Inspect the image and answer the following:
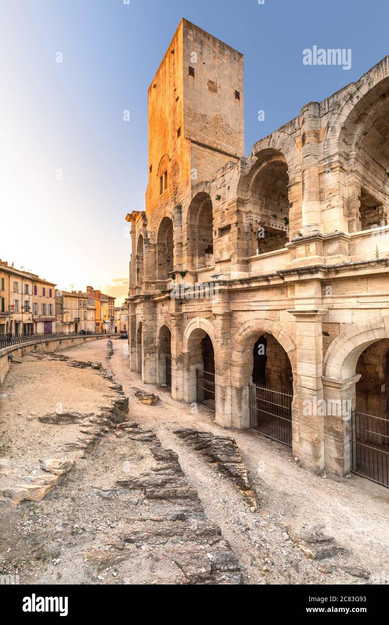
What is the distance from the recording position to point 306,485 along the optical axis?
7.42 m

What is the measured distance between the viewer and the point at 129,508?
5590 millimetres

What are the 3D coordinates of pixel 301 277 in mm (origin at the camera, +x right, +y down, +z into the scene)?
(3221, -1047, 8031)

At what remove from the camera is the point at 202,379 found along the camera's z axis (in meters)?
14.4

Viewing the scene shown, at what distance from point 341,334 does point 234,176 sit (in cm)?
760

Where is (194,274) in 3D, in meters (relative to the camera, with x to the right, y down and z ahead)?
(0.01, -1.99, 14.16)

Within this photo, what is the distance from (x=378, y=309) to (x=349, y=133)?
545 cm

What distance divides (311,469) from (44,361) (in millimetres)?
17218

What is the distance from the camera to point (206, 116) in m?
15.8

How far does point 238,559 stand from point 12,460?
528 centimetres

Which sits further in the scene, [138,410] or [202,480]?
[138,410]

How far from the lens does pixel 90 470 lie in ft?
21.7

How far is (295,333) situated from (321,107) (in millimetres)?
7114

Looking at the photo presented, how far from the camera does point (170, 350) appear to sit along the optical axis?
18.8 metres

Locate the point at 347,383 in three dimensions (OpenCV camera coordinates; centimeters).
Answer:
(446, 208, 782)

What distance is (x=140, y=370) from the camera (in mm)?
22250

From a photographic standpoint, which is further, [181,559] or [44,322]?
[44,322]

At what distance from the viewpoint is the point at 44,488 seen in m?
5.34

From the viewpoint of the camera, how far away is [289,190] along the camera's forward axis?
360 inches

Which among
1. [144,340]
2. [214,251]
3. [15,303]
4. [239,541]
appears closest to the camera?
[239,541]

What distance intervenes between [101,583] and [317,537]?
4.45 meters

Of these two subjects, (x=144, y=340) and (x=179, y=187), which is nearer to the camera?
(x=179, y=187)

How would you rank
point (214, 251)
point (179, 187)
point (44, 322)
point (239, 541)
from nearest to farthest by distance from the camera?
point (239, 541)
point (214, 251)
point (179, 187)
point (44, 322)
